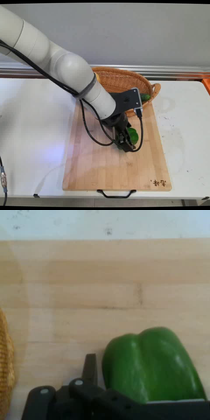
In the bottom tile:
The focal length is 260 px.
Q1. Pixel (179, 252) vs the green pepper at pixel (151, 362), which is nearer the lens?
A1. green pepper at pixel (151, 362)

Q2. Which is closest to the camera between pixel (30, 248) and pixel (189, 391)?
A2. pixel (189, 391)

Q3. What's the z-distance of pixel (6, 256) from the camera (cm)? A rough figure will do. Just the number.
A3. 27

